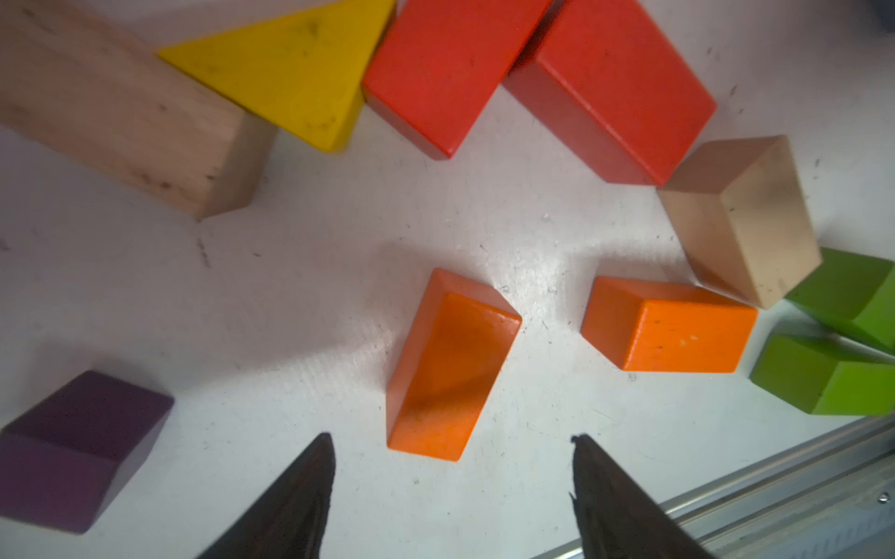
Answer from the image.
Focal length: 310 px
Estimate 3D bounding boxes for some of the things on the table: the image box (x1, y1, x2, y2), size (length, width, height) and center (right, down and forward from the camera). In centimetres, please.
- orange wooden block: [386, 269, 522, 461], [6.2, 3.2, 2.7], [-0.2, 2.8, 12.3] cm

